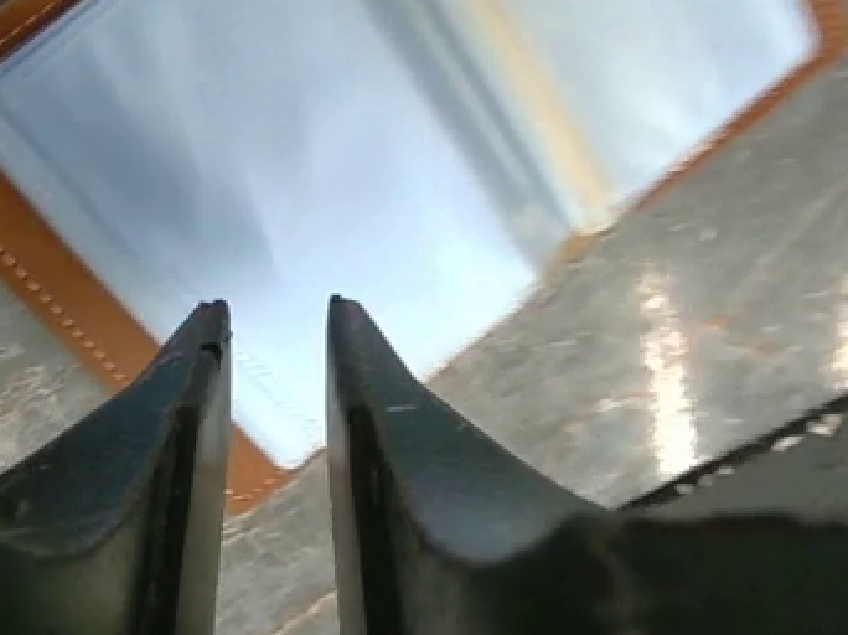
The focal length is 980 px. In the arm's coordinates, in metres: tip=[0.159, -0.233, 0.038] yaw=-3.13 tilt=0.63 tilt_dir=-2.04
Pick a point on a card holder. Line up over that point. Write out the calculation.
Card holder: pixel (115, 140)
Going straight down, the gripper lands at: (235, 279)
Error right in the picture ≈ -0.020 m
Error up in the picture ≈ 0.027 m
Picture right, in the arm's axes = (cos(yaw), sin(yaw)) = (cos(-3.13), sin(-3.13)) = (-1.000, -0.012)
Picture up, in the arm's axes = (-sin(yaw), cos(yaw)) = (0.012, -1.000)
Move = error right × picture right + error up × picture up = -0.020 × (-1.000, -0.012) + 0.027 × (0.012, -1.000) = (0.020, -0.027) m
Target = tip + move = (0.159, -0.233) + (0.020, -0.027) = (0.179, -0.260) m
Length of the move = √(0.020² + (-0.027)²) = 0.034 m
Lined up before moving (within 0.02 m)? 0.034 ≥ 0.02, so no
